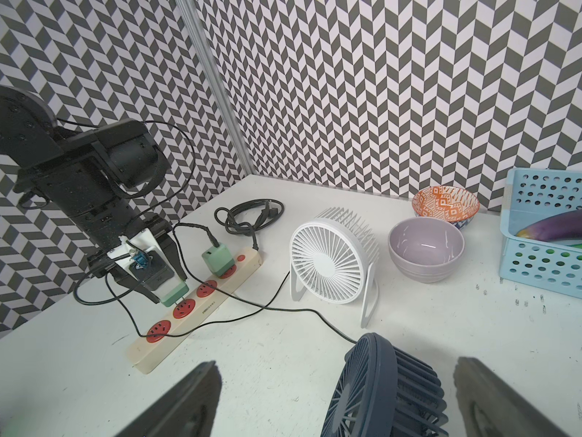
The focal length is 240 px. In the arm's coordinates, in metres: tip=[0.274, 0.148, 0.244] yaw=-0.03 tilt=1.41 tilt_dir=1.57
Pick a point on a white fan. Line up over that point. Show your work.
White fan: pixel (334, 251)
Where the gripper would land: below the image
Gap right in the image ~ -0.002 m
Gap up in the image ~ 0.197 m
Image right, in the arm's axes = (cos(yaw), sin(yaw)) = (cos(-0.03), sin(-0.03)) = (1.000, -0.030)
Image up, in the arm's axes = (-sin(yaw), cos(yaw)) = (0.030, 1.000)
Move = gap right * image right + gap up * image up = -0.002 * (1.000, -0.030) + 0.197 * (0.030, 1.000) = (0.004, 0.197) m
New position = tip + move = (0.274, 0.148) + (0.004, 0.197) = (0.278, 0.345) m
Distance to move = sqrt(0.004**2 + 0.197**2) = 0.197 m
Lined up before moving (within 0.02 m)? 0.197 >= 0.02, so no
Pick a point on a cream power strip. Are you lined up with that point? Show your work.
Cream power strip: pixel (150, 349)
Where the gripper would land: below the image
Gap right in the image ~ -0.297 m
Gap up in the image ~ 0.146 m
Image right, in the arm's axes = (cos(yaw), sin(yaw)) = (cos(-0.03), sin(-0.03)) = (1.000, -0.030)
Image up, in the arm's axes = (-sin(yaw), cos(yaw)) = (0.030, 1.000)
Move = gap right * image right + gap up * image up = -0.297 * (1.000, -0.030) + 0.146 * (0.030, 1.000) = (-0.293, 0.155) m
New position = tip + move = (0.274, 0.148) + (-0.293, 0.155) = (-0.019, 0.303) m
Distance to move = sqrt((-0.293)**2 + 0.155**2) = 0.331 m
Lined up (within 0.02 m)? 0.331 >= 0.02, so no
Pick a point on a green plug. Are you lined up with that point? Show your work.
Green plug: pixel (218, 257)
Where the gripper would land: below the image
Gap right in the image ~ -0.220 m
Gap up in the image ~ 0.282 m
Image right, in the arm's axes = (cos(yaw), sin(yaw)) = (cos(-0.03), sin(-0.03)) = (1.000, -0.030)
Image up, in the arm's axes = (-sin(yaw), cos(yaw)) = (0.030, 1.000)
Move = gap right * image right + gap up * image up = -0.220 * (1.000, -0.030) + 0.282 * (0.030, 1.000) = (-0.212, 0.289) m
New position = tip + move = (0.274, 0.148) + (-0.212, 0.289) = (0.062, 0.437) m
Distance to move = sqrt((-0.212)**2 + 0.289**2) = 0.358 m
Lined up (within 0.02 m)? 0.358 >= 0.02, so no
